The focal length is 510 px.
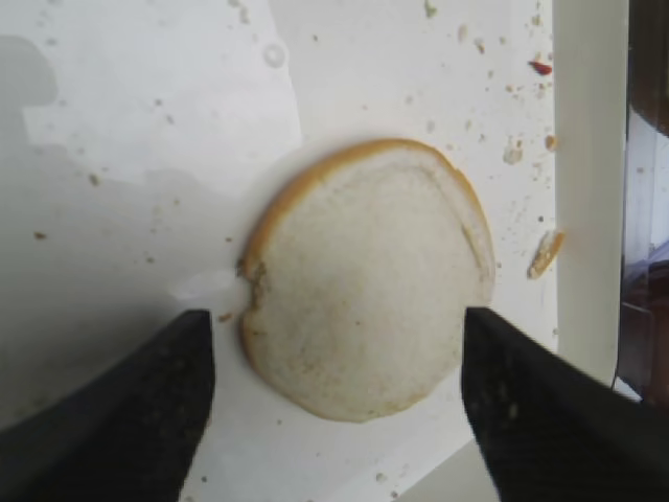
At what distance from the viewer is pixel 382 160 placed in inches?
5.76

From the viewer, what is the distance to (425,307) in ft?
0.560

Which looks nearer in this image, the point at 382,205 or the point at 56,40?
the point at 56,40

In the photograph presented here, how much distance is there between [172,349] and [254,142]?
0.061 meters

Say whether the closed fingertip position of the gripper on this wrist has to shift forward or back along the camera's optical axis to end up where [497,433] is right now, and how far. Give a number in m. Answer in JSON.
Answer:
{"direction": "back", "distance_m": 0.021}

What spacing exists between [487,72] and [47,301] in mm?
150

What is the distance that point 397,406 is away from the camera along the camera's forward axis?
0.570 ft

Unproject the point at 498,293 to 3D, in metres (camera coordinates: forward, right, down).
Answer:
(0.210, 0.066, 0.027)

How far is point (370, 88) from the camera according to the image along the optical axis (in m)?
0.152

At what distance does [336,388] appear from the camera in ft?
0.514

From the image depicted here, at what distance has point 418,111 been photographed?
0.164 metres

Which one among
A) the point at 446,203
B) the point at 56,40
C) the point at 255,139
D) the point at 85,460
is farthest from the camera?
the point at 446,203

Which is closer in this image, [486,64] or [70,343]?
[70,343]

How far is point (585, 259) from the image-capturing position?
0.220 meters

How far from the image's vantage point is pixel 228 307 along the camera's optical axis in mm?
143

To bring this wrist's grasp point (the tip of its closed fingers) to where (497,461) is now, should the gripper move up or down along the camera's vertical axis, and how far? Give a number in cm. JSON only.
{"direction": "down", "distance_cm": 1.8}

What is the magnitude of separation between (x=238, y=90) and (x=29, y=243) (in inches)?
2.35

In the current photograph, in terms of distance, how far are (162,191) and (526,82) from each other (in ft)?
0.450

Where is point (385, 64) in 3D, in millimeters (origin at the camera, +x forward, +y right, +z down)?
(153, 15, -49)

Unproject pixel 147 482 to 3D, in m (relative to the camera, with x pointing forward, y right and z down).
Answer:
(0.083, -0.030, 0.041)

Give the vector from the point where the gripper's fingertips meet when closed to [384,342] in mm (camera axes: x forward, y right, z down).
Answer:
(42, 14, 9)

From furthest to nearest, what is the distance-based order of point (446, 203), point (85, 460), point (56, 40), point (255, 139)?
point (446, 203) → point (255, 139) → point (56, 40) → point (85, 460)

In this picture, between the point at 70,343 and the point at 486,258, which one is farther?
the point at 486,258

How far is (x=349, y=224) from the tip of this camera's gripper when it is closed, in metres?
0.039

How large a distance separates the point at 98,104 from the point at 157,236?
0.110ft

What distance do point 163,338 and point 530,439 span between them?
0.069 metres

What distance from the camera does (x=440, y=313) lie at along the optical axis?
175 millimetres
